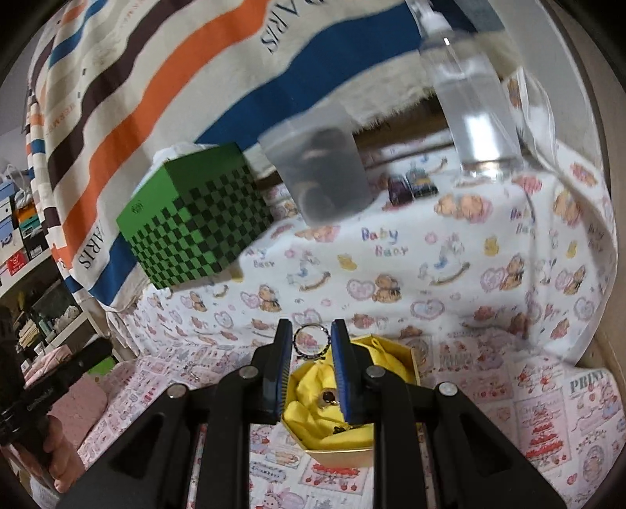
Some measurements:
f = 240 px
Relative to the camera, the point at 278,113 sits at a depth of 25.4 cm.
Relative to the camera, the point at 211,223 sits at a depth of 23.5 cm.
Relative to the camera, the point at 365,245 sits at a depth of 19.6 cm.
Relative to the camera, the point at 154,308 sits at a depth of 39.6 cm.
